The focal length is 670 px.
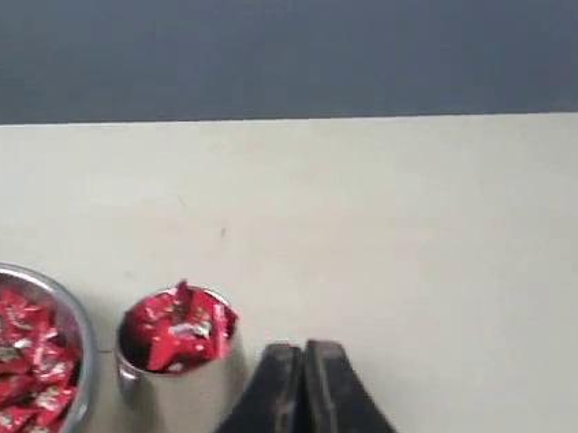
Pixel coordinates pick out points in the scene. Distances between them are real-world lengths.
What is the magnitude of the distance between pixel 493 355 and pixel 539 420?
0.05 metres

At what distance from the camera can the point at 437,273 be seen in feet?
1.67

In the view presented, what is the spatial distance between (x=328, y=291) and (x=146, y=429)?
16.6 centimetres

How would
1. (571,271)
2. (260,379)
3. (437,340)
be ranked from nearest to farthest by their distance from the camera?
(260,379) < (437,340) < (571,271)

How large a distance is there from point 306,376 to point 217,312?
0.28m

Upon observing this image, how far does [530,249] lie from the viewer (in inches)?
20.65

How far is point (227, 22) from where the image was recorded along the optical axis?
2.850 ft

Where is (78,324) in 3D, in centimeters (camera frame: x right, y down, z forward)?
(-13.3, 6.8, 43.3)

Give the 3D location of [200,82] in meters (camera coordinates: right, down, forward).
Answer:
(-0.122, -0.184, 0.926)

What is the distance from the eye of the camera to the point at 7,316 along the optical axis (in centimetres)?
47.0

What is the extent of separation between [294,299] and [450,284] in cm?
11.6

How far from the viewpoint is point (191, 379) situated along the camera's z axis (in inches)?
14.02

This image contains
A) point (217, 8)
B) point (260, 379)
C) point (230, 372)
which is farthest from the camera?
point (217, 8)

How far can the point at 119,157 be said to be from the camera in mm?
644

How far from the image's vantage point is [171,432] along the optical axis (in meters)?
0.38

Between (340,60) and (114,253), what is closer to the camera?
(114,253)

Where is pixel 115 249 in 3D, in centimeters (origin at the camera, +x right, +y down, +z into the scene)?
(-13.9, 2.6, 54.4)

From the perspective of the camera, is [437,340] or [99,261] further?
[99,261]

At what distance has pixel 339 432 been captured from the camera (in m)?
0.09

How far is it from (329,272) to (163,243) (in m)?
0.14

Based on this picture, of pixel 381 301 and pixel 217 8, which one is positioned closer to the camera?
pixel 381 301

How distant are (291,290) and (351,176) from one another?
0.492 feet

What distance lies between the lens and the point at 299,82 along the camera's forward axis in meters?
0.93
